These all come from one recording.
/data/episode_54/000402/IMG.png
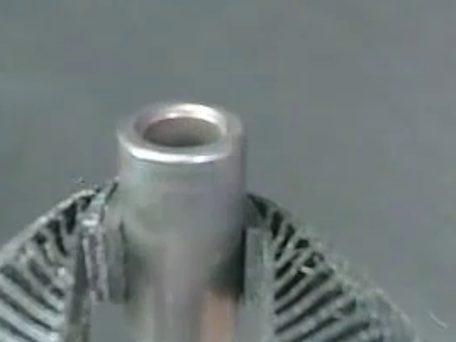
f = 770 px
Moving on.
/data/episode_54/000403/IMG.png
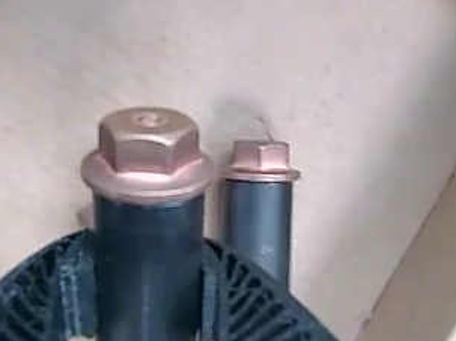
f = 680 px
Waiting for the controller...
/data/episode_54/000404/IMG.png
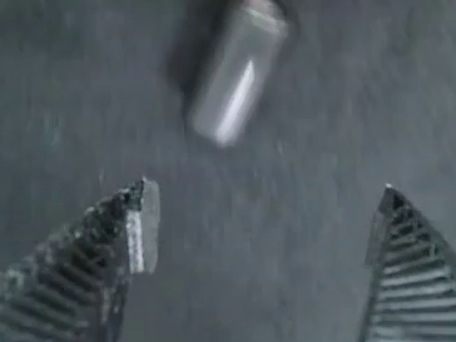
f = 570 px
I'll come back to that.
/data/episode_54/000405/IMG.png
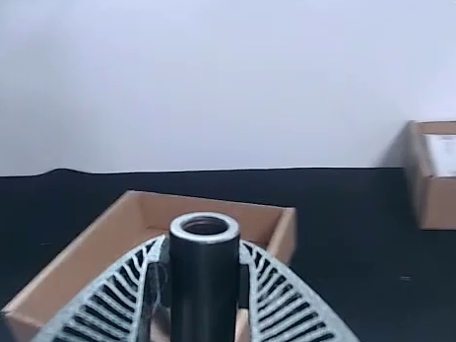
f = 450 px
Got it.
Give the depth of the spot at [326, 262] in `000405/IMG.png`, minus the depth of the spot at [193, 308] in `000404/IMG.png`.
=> 6.0 inches.
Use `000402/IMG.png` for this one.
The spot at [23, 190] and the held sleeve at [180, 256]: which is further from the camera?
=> The spot at [23, 190].
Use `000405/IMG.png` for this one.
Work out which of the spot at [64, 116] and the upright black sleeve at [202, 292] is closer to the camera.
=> The upright black sleeve at [202, 292].
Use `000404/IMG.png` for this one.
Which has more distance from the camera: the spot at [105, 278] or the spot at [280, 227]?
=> The spot at [280, 227].
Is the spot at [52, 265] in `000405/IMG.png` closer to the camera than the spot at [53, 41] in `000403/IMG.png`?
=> No.
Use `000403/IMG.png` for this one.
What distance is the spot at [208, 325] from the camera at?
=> 4.8 inches.
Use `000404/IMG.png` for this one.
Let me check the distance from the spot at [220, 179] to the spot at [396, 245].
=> 2.9 inches.
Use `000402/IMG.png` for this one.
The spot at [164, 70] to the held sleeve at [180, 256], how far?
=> 6.0 inches.
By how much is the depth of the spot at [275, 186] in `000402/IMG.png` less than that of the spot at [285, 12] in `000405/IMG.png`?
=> 5.6 inches.
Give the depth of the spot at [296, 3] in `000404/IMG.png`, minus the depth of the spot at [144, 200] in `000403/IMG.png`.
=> 1.4 inches.
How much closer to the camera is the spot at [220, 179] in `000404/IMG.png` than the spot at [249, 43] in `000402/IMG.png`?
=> 3.2 inches.
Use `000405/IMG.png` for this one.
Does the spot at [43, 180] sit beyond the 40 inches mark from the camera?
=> No.
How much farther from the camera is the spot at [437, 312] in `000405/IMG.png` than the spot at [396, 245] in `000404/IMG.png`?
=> 7.7 inches.
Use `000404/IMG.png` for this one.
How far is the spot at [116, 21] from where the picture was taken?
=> 5.8 inches.
